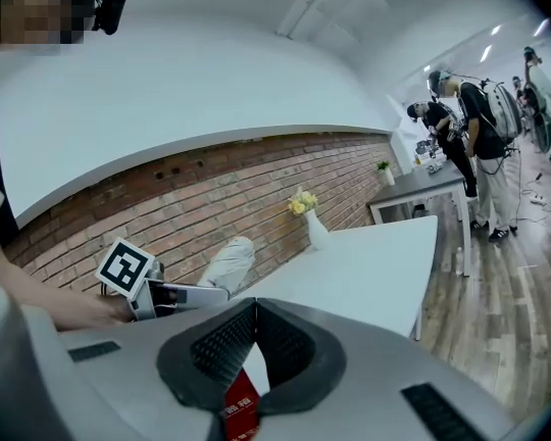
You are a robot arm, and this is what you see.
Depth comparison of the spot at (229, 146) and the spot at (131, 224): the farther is the spot at (229, 146).
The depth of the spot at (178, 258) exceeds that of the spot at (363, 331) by 467 millimeters.
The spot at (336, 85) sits 1226 millimeters from the camera.
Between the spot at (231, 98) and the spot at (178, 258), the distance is 777 millimeters.
